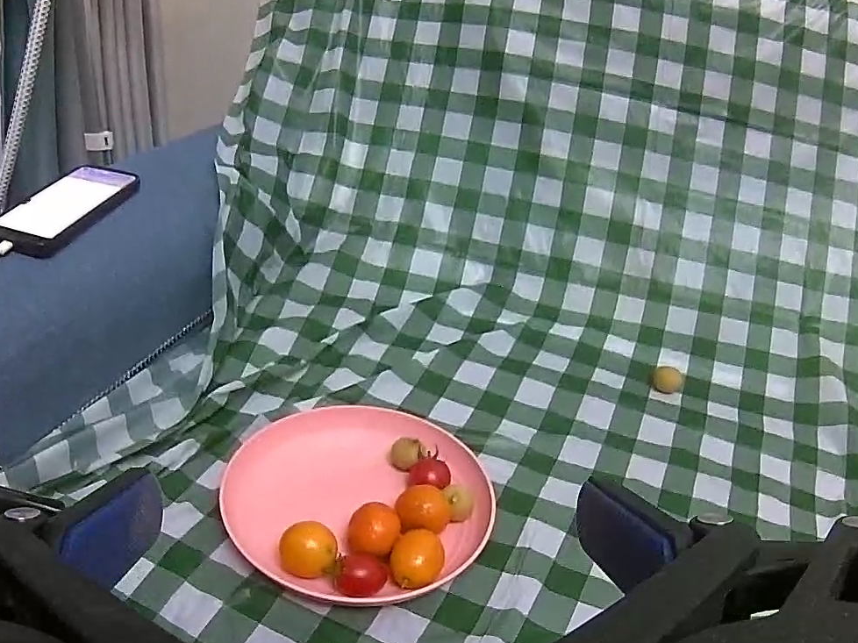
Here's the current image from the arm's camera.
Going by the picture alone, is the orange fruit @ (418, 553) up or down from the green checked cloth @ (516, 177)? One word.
Down.
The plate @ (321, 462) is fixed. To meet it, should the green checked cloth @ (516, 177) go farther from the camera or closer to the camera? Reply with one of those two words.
Closer.
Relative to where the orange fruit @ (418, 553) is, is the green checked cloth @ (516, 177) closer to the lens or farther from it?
Farther.
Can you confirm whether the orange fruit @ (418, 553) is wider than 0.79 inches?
Yes.
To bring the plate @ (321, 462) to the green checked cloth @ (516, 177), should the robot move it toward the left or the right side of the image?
Right.
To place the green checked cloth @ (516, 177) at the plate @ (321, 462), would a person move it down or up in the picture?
Down.
